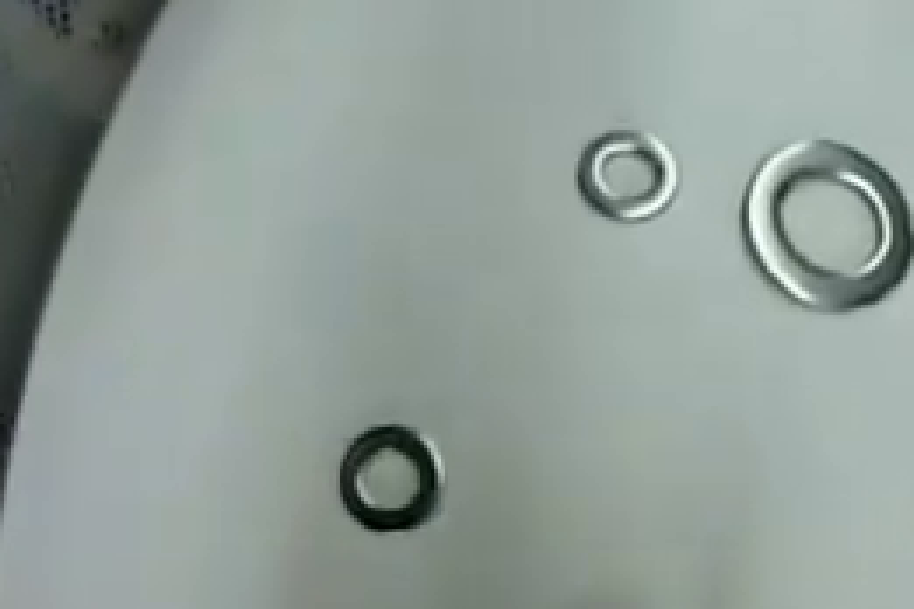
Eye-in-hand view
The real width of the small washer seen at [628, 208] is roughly 19 mm.
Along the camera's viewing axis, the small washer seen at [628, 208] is 140 mm out.
